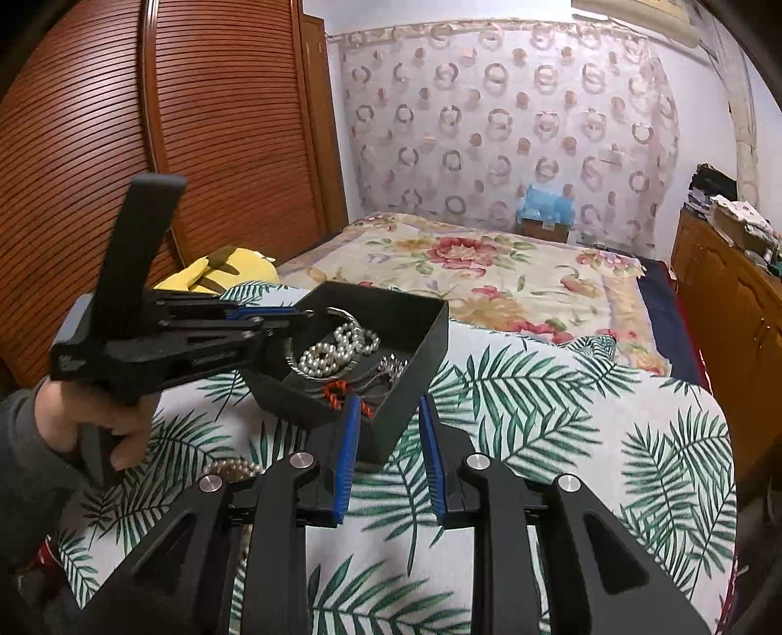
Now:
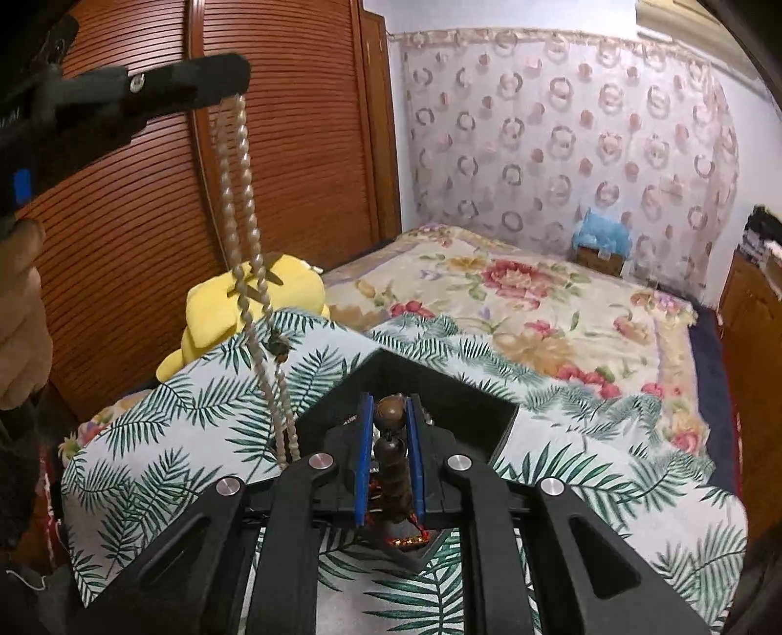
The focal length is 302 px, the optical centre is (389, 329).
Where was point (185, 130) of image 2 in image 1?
[140, 139]
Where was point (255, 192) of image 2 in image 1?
[207, 194]
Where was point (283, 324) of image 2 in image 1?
[242, 294]
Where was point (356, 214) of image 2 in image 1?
[302, 209]
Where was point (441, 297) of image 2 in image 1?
[389, 276]
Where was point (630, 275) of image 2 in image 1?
[576, 243]
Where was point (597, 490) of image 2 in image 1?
[545, 379]
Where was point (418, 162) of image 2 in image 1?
[360, 157]
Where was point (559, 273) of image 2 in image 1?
[503, 243]
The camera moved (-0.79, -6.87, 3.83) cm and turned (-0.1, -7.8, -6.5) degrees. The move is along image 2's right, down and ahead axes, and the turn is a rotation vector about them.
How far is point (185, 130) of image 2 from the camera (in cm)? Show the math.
Match in image 1: (140, 139)
Lens distortion: too large to triangulate
Estimated depth ≈ 56.0 cm
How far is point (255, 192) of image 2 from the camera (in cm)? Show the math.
Match in image 1: (207, 194)
Lens distortion: too large to triangulate
Estimated depth ≈ 80.5 cm
